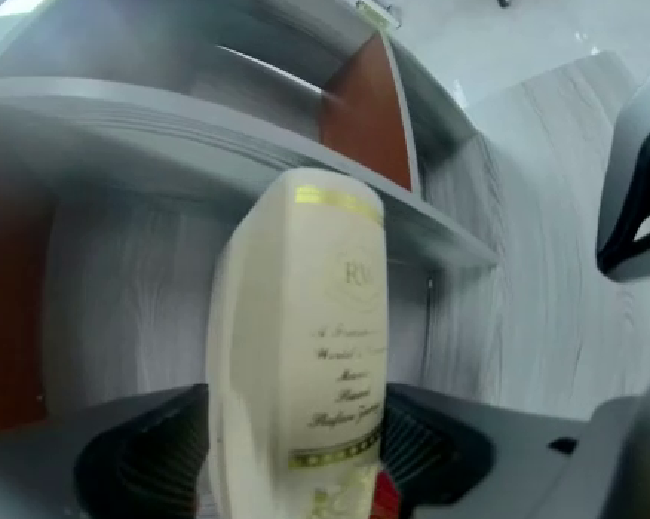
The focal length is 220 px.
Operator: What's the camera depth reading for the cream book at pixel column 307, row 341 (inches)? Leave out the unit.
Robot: 2.3
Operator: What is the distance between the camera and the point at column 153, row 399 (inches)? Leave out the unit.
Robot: 2.0
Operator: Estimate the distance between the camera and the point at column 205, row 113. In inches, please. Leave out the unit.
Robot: 3.2
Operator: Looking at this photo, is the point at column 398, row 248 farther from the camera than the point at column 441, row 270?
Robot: Nope.
